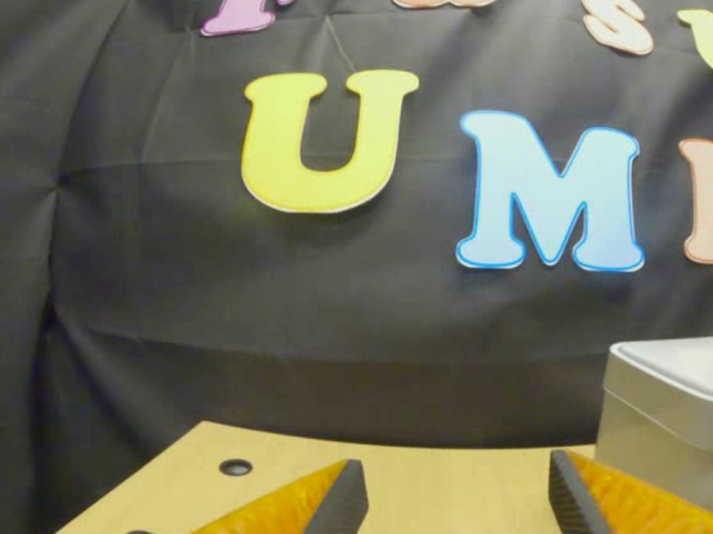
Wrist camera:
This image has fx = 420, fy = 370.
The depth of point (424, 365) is 27 inches.
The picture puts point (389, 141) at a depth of 27 inches.
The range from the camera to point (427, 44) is 27 inches.
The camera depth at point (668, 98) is 24 inches.
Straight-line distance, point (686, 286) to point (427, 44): 29 inches.
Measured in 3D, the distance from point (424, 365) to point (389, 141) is 18 inches.
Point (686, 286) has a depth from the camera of 24 inches.
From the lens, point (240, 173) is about 29 inches away.
